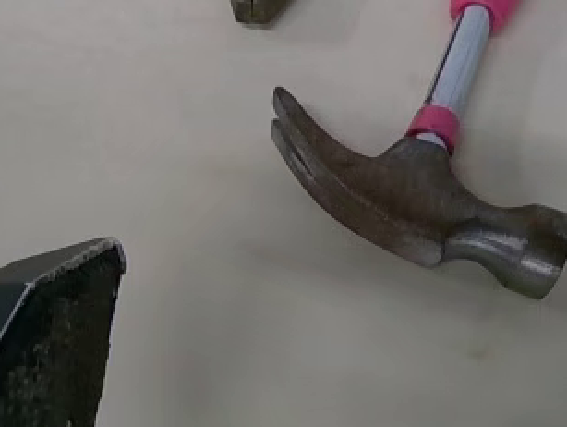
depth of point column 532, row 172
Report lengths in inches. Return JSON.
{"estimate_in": 7.0}
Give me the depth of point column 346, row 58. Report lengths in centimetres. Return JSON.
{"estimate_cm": 19.6}
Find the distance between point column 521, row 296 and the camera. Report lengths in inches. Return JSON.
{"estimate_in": 6.3}
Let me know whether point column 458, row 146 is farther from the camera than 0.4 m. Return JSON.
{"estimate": false}
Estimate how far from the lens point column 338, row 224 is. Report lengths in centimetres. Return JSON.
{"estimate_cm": 16.8}
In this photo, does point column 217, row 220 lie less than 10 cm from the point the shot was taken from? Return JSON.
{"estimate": false}
